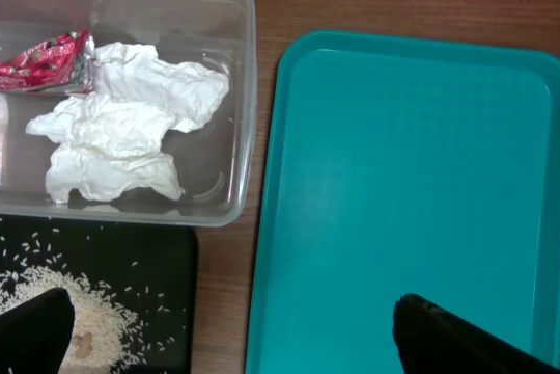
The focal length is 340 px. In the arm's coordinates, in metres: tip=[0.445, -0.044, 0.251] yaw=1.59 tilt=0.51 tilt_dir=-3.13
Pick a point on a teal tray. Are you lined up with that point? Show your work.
Teal tray: at (400, 177)
Going straight down, the gripper lands at: (233, 233)
Gap right in the image: about 0.174 m
Gap up in the image: about 0.060 m
Image right, in the arm's axes = (cos(yaw), sin(yaw)) = (cos(1.59), sin(1.59)) = (-0.019, 1.000)
Image up, in the arm's axes = (-sin(yaw), cos(yaw)) = (-1.000, -0.019)
Move = gap right * image right + gap up * image up = 0.174 * (-0.019, 1.000) + 0.060 * (-1.000, -0.019) = (-0.063, 0.173) m
Target = tip + move = (0.445, -0.044) + (-0.063, 0.173) = (0.382, 0.129) m
Length of the move = sqrt((-0.063)^2 + 0.173^2) = 0.184 m
Lined up (within 0.02 m)? 0.184 >= 0.02, so no
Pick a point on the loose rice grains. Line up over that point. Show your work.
Loose rice grains: at (95, 316)
Going straight down, the gripper lands at: (233, 233)
Gap right in the image: about -0.141 m
Gap up in the image: about -0.086 m
Image right, in the arm's axes = (cos(yaw), sin(yaw)) = (cos(1.59), sin(1.59)) = (-0.019, 1.000)
Image up, in the arm's axes = (-sin(yaw), cos(yaw)) = (-1.000, -0.019)
Move = gap right * image right + gap up * image up = -0.141 * (-0.019, 1.000) + (-0.086) * (-1.000, -0.019) = (0.089, -0.139) m
Target = tip + move = (0.445, -0.044) + (0.089, -0.139) = (0.534, -0.183) m
Length of the move = sqrt(0.089^2 + (-0.139)^2) = 0.165 m
Lined up before moving (within 0.02 m)? 0.165 >= 0.02, so no
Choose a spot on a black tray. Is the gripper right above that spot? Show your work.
Black tray: at (167, 271)
Going straight down, the gripper lands at: (233, 233)
Gap right in the image: about -0.068 m
Gap up in the image: about -0.040 m
Image right, in the arm's axes = (cos(yaw), sin(yaw)) = (cos(1.59), sin(1.59)) = (-0.019, 1.000)
Image up, in the arm's axes = (-sin(yaw), cos(yaw)) = (-1.000, -0.019)
Move = gap right * image right + gap up * image up = -0.068 * (-0.019, 1.000) + (-0.040) * (-1.000, -0.019) = (0.041, -0.067) m
Target = tip + move = (0.445, -0.044) + (0.041, -0.067) = (0.486, -0.111) m
Length of the move = sqrt(0.041^2 + (-0.067)^2) = 0.079 m
Lined up (within 0.02 m)? 0.079 >= 0.02, so no
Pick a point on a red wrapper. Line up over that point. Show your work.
Red wrapper: at (32, 60)
Going straight down, the gripper lands at: (233, 233)
Gap right in the image: about -0.194 m
Gap up in the image: about 0.165 m
Image right, in the arm's axes = (cos(yaw), sin(yaw)) = (cos(1.59), sin(1.59)) = (-0.019, 1.000)
Image up, in the arm's axes = (-sin(yaw), cos(yaw)) = (-1.000, -0.019)
Move = gap right * image right + gap up * image up = -0.194 * (-0.019, 1.000) + 0.165 * (-1.000, -0.019) = (-0.161, -0.197) m
Target = tip + move = (0.445, -0.044) + (-0.161, -0.197) = (0.284, -0.241) m
Length of the move = sqrt((-0.161)^2 + (-0.197)^2) = 0.254 m
Lined up before moving (within 0.02 m)? 0.254 >= 0.02, so no
